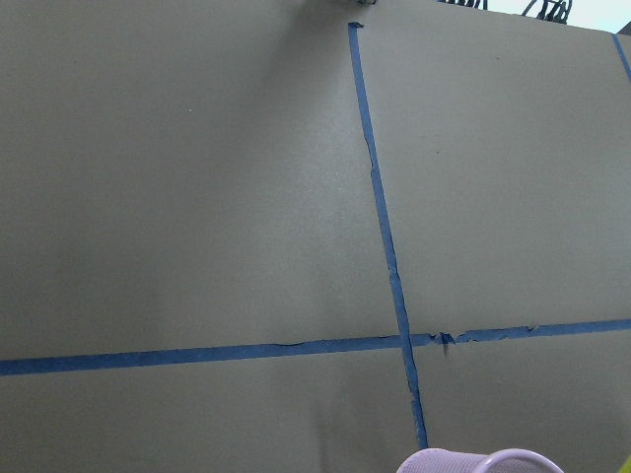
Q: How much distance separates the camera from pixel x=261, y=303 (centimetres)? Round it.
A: Around 36 centimetres
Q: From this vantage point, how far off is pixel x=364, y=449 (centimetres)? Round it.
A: Around 34 centimetres
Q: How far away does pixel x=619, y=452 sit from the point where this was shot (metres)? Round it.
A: Around 0.40 metres
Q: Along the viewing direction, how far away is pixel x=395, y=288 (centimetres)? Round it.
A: Around 40 centimetres
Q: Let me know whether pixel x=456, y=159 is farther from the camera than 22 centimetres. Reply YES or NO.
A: YES
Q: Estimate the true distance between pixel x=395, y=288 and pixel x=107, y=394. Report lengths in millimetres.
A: Around 237 millimetres
